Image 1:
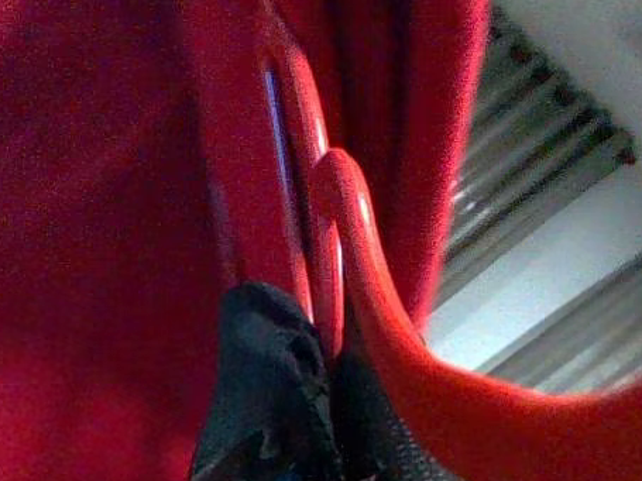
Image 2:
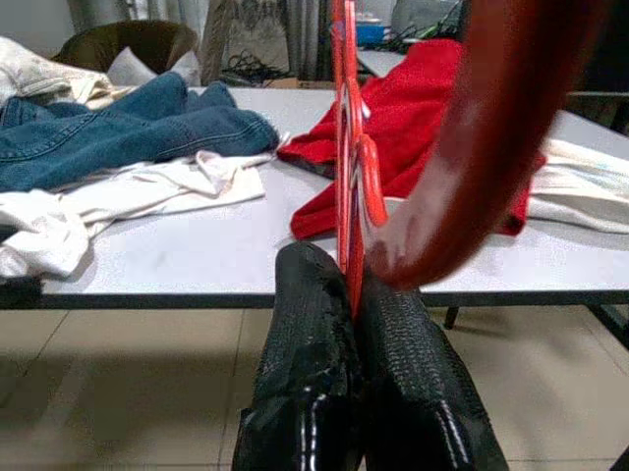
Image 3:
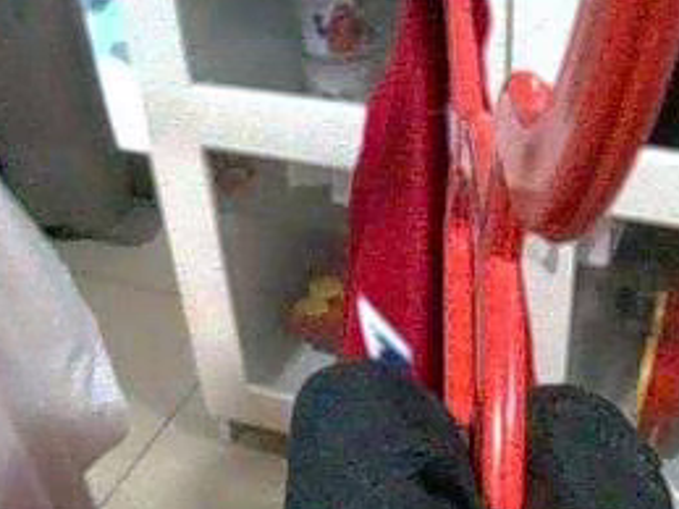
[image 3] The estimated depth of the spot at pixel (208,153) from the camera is 100.2 cm.
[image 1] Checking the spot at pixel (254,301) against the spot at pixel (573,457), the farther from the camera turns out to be the spot at pixel (254,301).
